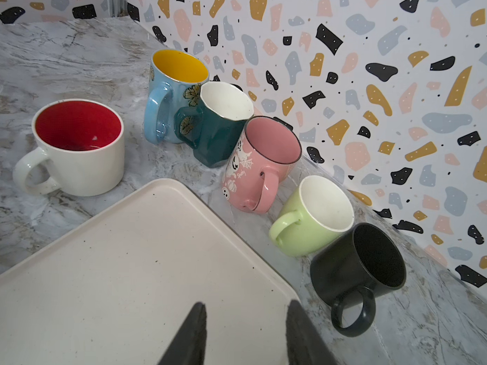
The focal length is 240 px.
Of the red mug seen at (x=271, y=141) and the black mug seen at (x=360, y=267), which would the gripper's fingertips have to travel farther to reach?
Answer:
red mug
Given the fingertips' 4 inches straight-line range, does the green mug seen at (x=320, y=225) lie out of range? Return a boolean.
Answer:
True
